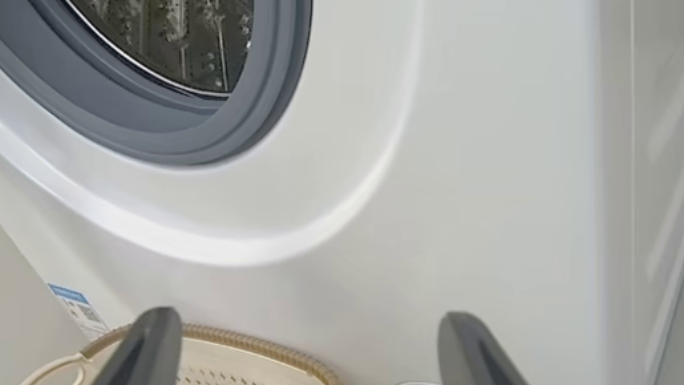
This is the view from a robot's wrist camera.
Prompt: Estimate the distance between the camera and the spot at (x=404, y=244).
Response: 36.9 centimetres or so.

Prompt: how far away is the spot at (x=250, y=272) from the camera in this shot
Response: I'd estimate 46.6 centimetres.

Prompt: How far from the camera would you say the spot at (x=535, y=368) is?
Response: That's 38.0 centimetres.

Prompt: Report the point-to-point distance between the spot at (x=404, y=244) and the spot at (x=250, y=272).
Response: 14.3 centimetres or so.

